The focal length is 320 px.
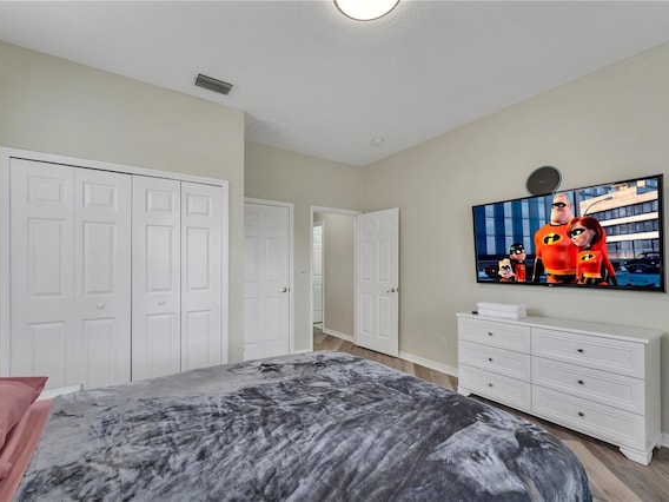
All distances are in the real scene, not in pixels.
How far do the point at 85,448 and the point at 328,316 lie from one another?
16.2ft

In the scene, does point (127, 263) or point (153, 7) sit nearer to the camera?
point (153, 7)

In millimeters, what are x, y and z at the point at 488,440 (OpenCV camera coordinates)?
(543, 668, 1145)

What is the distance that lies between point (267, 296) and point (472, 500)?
11.7 ft

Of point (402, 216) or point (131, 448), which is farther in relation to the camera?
point (402, 216)

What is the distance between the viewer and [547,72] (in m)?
2.61

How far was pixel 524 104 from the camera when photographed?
10.1 ft

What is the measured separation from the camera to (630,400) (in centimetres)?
210

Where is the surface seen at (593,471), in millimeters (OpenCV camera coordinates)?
(1581, 1351, 1987)

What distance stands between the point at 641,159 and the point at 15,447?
12.7ft

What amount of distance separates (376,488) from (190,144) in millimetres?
3012

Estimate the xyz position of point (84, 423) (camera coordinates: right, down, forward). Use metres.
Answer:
(-0.94, 0.65, 1.21)

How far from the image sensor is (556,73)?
2.63 metres

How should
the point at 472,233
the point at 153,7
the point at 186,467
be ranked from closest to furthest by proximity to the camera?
the point at 186,467 → the point at 153,7 → the point at 472,233

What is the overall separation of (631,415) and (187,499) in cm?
265

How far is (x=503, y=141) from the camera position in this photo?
3.24m

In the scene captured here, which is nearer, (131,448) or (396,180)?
(131,448)

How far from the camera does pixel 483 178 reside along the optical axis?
3.42 m

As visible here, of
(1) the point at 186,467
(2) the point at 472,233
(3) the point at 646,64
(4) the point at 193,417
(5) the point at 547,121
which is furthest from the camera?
(2) the point at 472,233

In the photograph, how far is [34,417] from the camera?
138 cm

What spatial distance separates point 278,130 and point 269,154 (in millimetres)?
560

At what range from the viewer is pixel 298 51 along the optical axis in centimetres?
235

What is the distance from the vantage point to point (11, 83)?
2.28m
